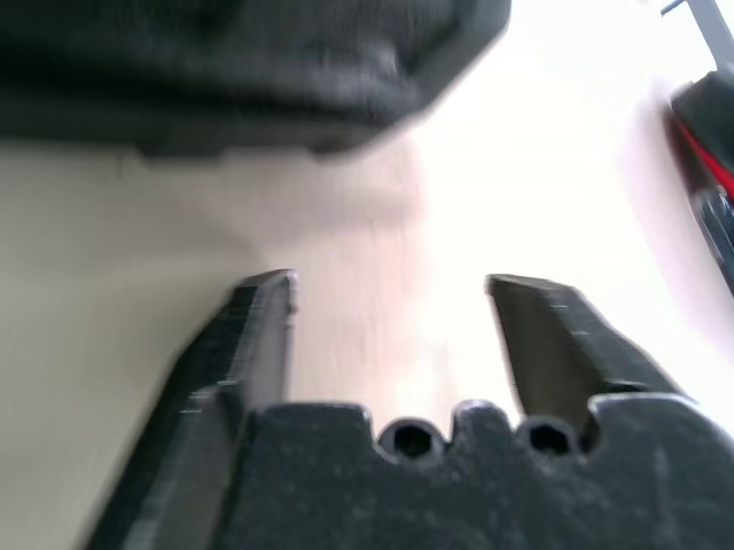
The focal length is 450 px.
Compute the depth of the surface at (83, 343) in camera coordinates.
8.2 centimeters.
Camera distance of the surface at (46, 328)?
8.0 centimeters.
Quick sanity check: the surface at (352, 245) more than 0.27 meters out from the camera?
Nope.
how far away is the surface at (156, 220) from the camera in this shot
9.6 centimeters.
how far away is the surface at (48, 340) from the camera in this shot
8.0 centimeters.
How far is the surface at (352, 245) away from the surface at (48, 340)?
7.6 centimeters.
